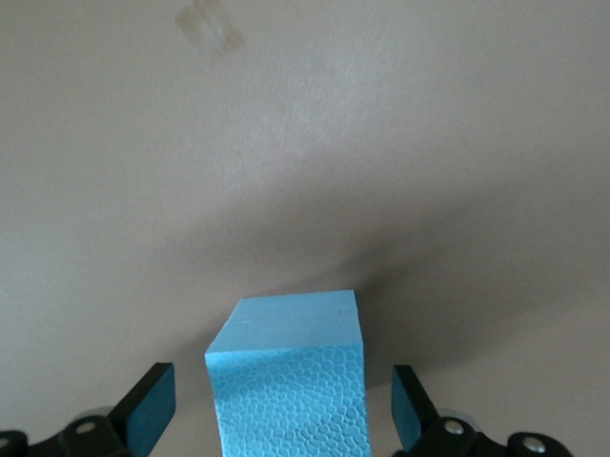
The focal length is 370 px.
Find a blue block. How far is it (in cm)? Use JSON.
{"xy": [284, 361], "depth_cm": 13.3}
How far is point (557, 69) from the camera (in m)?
0.169
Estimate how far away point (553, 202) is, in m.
0.179
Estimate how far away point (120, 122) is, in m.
0.182
